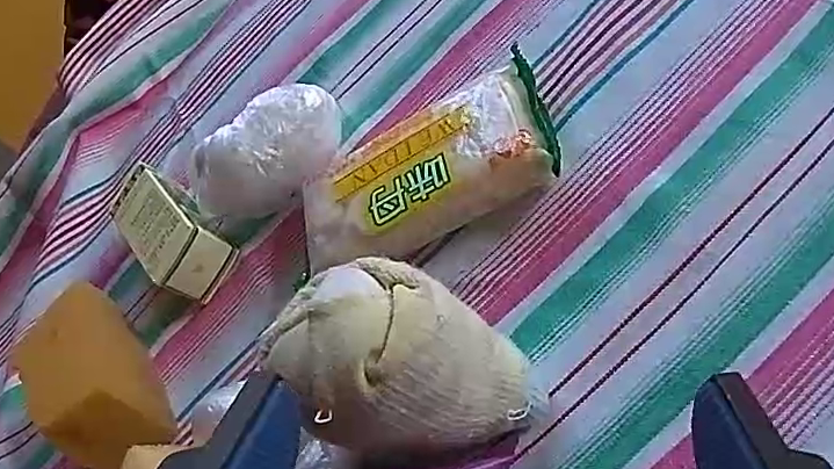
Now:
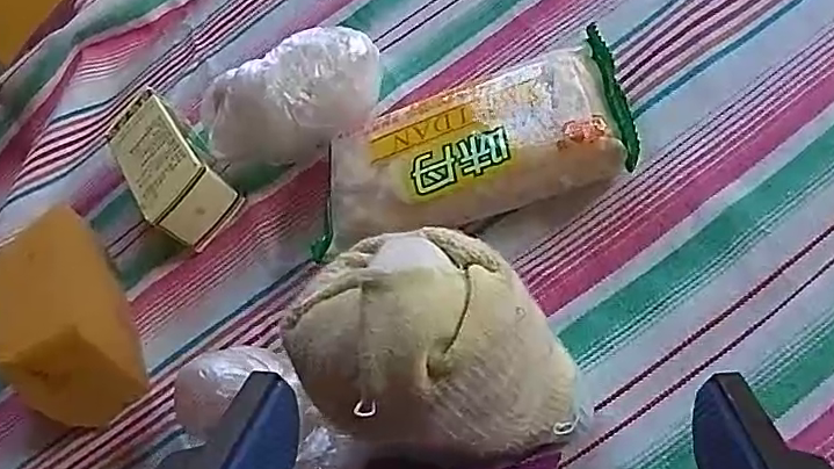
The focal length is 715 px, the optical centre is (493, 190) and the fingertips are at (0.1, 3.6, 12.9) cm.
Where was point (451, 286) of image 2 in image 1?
[376, 305]
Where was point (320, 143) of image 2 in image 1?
[293, 191]
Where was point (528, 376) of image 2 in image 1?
[464, 373]
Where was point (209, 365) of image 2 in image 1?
[217, 400]
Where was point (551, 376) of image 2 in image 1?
[495, 370]
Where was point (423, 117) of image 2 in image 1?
[376, 154]
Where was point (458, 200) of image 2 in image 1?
[411, 225]
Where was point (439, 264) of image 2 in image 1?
[367, 287]
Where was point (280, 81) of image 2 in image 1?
[248, 142]
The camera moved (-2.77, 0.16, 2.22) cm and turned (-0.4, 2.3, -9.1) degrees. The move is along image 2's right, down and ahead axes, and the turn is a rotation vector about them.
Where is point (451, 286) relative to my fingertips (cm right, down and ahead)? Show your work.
Same point in image 1: (376, 305)
Lens distortion: small
Without the rotation = (376, 305) rotated by (0.4, -2.3, 9.1) degrees = (330, 278)
Shift in x = 330 − 451 = -121 px
Pixels from centre = 330 − 493 = -163 px
Depth = (focal length × move right − pixels from centre × move ahead) ÷ shift = (715 × (-2.77) − (-163) × 2.22) ÷ (-121) = (-1980.55 − (-361.86)) ÷ (-121) = -1618.69 ÷ (-121) = 13.4 cm
Right of the camera = (x − centre x) × depth ÷ focal length = (451 − 493) × 13.4 ÷ 715 = -0.8 cm
Down from the camera = (y − centre y) × depth ÷ focal length = (286 − 190) × 13.4 ÷ 715 = 1.8 cm
Offset = (right, down, depth) − fingertips = (-0.8, 1.8, 13.4) − (0.1, 3.6, 12.9) = (-0.9, -1.8, 0.5) cm
If I closed now, would that point be between the fingertips? maybe
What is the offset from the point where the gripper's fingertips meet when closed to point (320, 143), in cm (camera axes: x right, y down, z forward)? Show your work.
Same point in image 1: (293, 191)
Lens distortion: small
Without the rotation = (293, 191) rotated by (0.4, -2.3, 9.1) degrees = (265, 152)
Shift in x = 265 − 320 = -55 px
Pixels from centre = 265 − 493 = -228 px
Depth = (focal length × move right − pixels from centre × move ahead) ÷ shift = (715 × (-2.77) − (-228) × 2.22) ÷ (-55) = (-1980.55 − (-506.16)) ÷ (-55) = -1474.39 ÷ (-55) = 26.8 cm
Right of the camera = (x − centre x) × depth ÷ focal length = (320 − 493) × 26.8 ÷ 715 = -6.5 cm
Down from the camera = (y − centre y) × depth ÷ focal length = (143 − 190) × 26.8 ÷ 715 = -1.8 cm
Offset = (right, down, depth) − fingertips = (-6.5, -1.8, 26.8) − (0.1, 3.6, 12.9) = (-6.6, -5.4, 13.9) cm
If I closed now, would that point be between the fingertips? no
